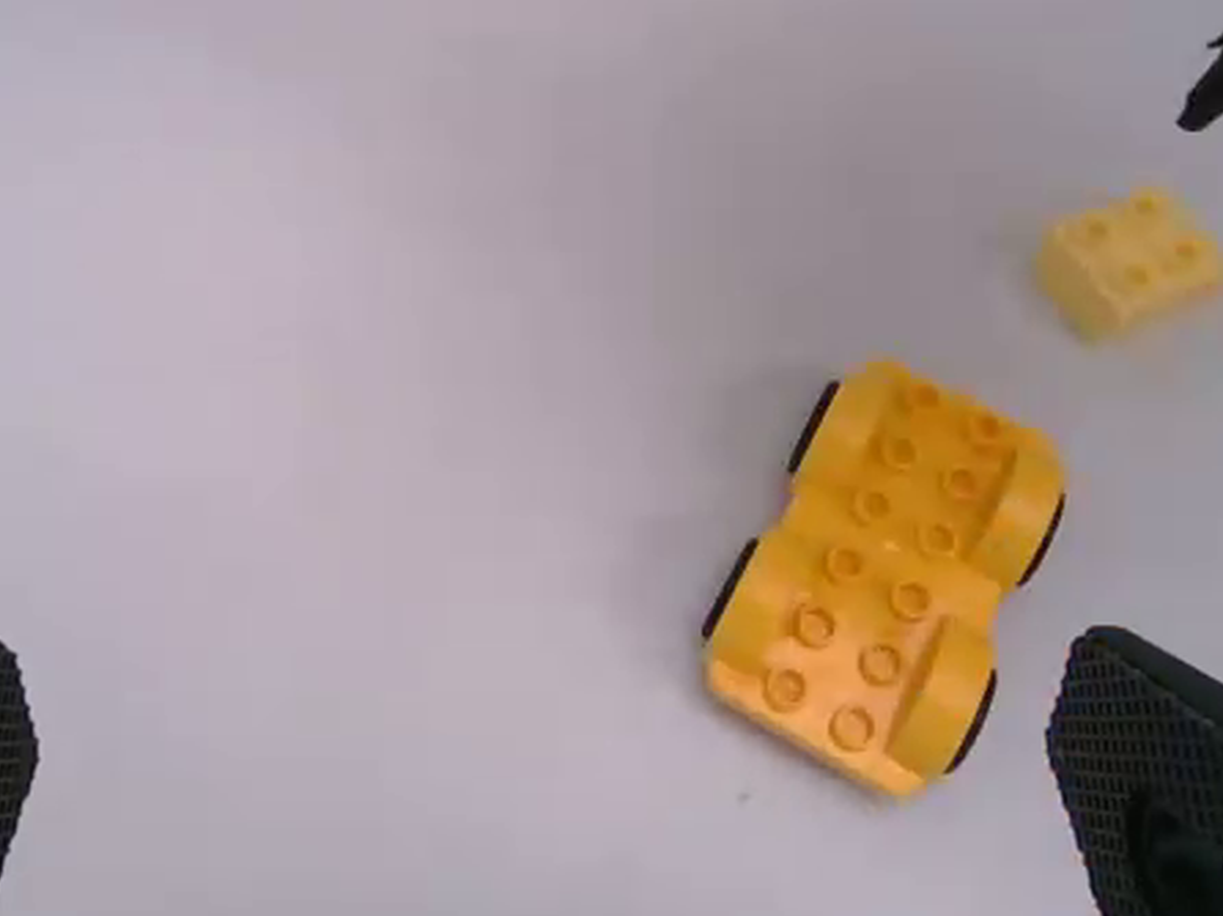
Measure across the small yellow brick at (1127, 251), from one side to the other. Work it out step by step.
Actual size ≈ 3.4 cm
Edge pixels: (1107, 203), (1155, 317)
Size in the image = sqrt((1155 - 1107)^2 + (317 - 203)^2) = 124 px
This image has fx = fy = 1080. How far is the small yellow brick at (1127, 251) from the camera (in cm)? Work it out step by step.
Depth = focal length * actual size / size in the image = 1080 * 3.4 / 124 = 29.6 cm
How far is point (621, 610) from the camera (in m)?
0.268
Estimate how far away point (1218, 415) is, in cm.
28.5
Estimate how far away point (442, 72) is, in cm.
35.8
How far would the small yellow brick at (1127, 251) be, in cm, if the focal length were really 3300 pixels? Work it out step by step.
Depth = focal length * actual size / size in the image = 3300 * 3.4 / 124 = 90.5 cm
